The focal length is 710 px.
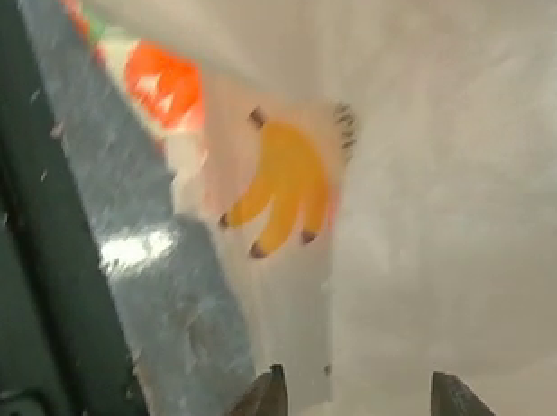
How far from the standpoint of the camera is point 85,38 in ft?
1.191

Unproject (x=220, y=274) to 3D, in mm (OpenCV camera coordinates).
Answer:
(-30, 36, 385)

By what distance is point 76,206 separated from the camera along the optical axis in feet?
1.252

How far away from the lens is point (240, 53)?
17.3cm

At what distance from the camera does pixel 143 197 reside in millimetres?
377

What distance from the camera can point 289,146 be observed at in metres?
0.341

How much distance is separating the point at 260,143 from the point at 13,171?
0.433 feet

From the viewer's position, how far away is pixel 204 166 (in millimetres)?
344

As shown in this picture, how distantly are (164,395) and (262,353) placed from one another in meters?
0.059

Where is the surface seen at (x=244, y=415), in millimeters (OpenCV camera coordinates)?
(-6, 35, 117)

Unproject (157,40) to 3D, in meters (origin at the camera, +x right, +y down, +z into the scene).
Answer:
(-0.028, -0.040, 0.180)

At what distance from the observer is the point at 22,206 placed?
1.253 feet

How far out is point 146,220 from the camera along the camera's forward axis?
379mm

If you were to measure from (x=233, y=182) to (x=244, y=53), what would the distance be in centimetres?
17.3

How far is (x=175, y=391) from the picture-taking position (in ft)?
1.286

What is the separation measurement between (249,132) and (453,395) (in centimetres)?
23.2

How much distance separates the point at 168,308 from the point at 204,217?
0.199 ft
